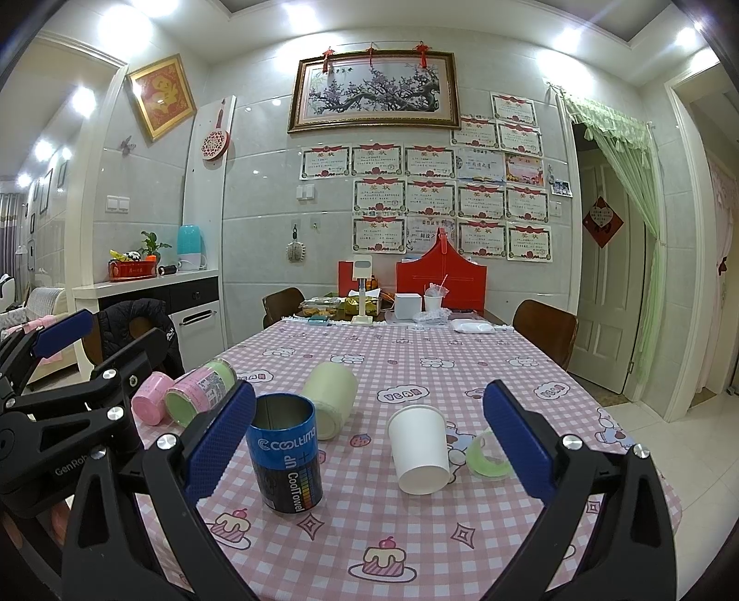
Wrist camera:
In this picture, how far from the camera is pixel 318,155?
Pixel 318,155 sits about 4.6 feet away.

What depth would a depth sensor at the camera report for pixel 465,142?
I'd say 4.2 feet.

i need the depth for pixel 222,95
About 4.6 feet.

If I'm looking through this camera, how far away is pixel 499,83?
I'd say 3.9 feet.

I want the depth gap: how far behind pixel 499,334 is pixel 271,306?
Something like 0.7 feet.

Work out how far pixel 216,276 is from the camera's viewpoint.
Roughly 5.1 feet.

